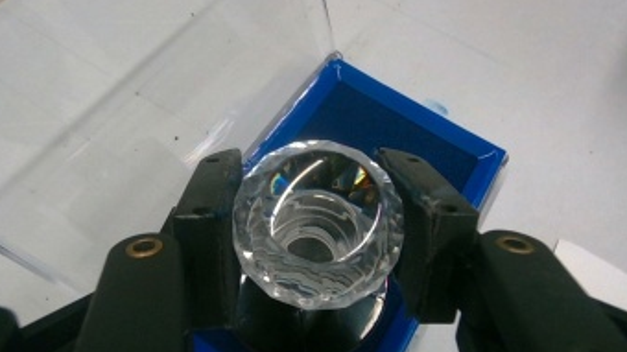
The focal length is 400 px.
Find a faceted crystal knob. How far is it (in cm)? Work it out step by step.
Location: (318, 214)
Opposite edges: (319, 140), (319, 308)
Size in pixels = 308 - 140 = 168 px
Physical size ≈ 4.0 cm
Depth = focal length * physical size / size in pixels = 400 * 4.0 / 168 = 9.5 cm
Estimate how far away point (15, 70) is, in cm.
17.9
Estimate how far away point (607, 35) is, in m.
0.214
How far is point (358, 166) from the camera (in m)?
0.097
